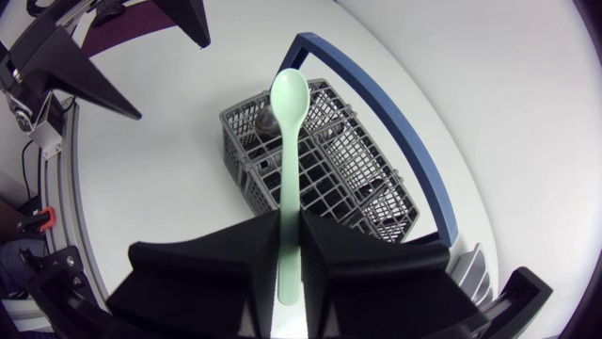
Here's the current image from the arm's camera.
Taking 50 mm as the threshold, is the spot at <275, 99> beyond it from the camera? -> yep
Estimate how far from the lens the spot at <182, 56> is. Tell me briefly. -> About 369 mm from the camera.
From the camera's point of view, is the spot at <166, 85> more than 190 mm away? -> yep
Depth to the spot at <260, 168>, please. Tell me briefly. -> I'd estimate 200 mm.
In this picture, how far from the camera is the spot at <126, 264>? Tell me briefly. -> Somewhere near 203 mm.
Find the depth of the spot at <137, 73>. Tell me briefly. -> I'd estimate 323 mm.
